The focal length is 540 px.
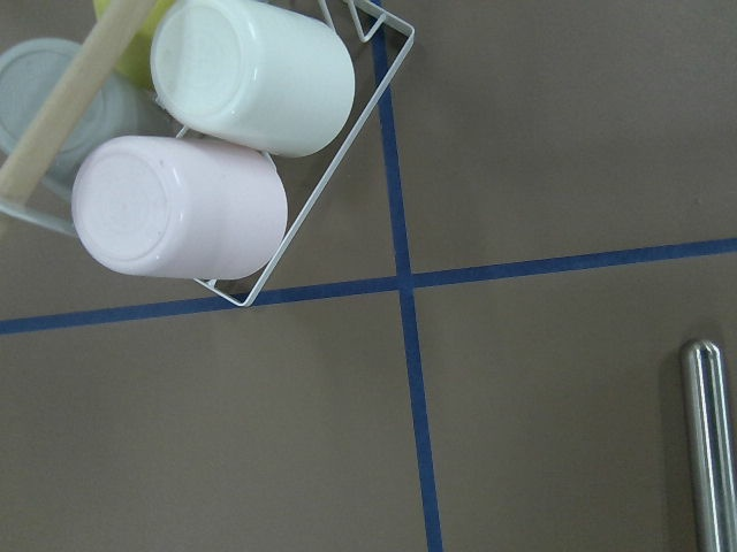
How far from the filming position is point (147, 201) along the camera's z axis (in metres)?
0.22

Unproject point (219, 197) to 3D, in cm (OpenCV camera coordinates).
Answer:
(-6.7, -3.7, 23.9)

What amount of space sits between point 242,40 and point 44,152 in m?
0.09

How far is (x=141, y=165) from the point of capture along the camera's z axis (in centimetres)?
22.1

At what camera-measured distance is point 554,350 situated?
14.39 inches

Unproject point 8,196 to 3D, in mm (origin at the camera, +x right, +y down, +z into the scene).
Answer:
(-143, -33, 212)

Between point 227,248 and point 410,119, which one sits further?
point 410,119

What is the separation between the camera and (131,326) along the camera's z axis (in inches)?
15.07

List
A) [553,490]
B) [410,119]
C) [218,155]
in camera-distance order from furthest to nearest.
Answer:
1. [410,119]
2. [553,490]
3. [218,155]

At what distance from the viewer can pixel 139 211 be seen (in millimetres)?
223

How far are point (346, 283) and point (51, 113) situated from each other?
0.691 feet

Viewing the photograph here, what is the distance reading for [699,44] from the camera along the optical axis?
1.251ft

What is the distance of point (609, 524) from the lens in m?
0.35

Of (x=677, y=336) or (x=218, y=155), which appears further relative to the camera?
(x=677, y=336)

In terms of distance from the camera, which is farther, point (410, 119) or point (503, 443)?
point (410, 119)

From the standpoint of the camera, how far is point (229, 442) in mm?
372

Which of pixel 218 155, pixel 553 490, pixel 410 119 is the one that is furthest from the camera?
pixel 410 119

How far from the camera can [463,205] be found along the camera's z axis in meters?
0.38

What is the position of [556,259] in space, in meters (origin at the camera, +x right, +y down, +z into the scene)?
(0.130, -0.014, 0.372)

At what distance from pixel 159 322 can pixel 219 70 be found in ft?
0.69

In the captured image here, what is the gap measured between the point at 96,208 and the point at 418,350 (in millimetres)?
222

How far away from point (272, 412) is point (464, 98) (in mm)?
262

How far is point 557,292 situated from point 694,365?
97 millimetres
